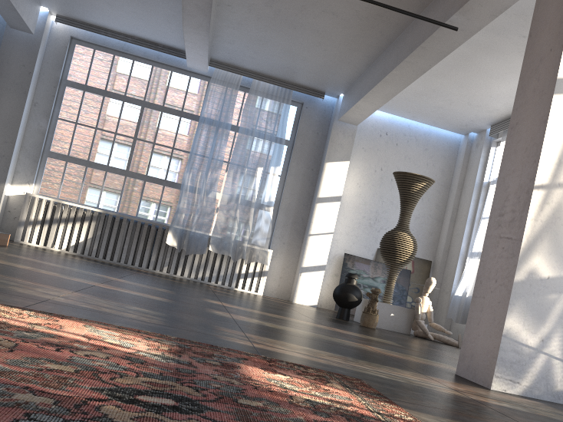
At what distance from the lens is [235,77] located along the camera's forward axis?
42.0 ft

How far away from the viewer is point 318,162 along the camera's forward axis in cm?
1313

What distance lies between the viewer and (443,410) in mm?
2712

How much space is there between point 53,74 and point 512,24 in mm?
8111

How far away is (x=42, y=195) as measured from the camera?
40.6ft

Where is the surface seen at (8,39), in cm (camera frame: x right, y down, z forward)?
(-459, -287, 1218)

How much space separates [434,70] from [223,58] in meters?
4.01

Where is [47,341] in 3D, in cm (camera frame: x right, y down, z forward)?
(-76, 43, 227)

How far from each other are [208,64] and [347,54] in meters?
2.74

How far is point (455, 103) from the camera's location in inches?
455

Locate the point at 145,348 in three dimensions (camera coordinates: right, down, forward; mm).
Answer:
(-503, 512, 2547)

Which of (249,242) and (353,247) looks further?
(353,247)

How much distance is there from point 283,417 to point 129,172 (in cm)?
1117

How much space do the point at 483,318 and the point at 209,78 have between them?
9.47 metres

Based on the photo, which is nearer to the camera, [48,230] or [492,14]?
[492,14]

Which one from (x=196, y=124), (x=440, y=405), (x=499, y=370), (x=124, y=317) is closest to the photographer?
(x=440, y=405)

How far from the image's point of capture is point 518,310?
411 cm

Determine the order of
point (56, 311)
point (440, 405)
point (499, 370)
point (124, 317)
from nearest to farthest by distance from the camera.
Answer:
point (440, 405)
point (56, 311)
point (124, 317)
point (499, 370)

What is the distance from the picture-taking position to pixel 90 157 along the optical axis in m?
12.5

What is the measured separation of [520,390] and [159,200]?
30.9 ft

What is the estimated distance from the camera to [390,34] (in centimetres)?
938

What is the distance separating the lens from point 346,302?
9.71 m

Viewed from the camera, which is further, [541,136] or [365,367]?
[541,136]
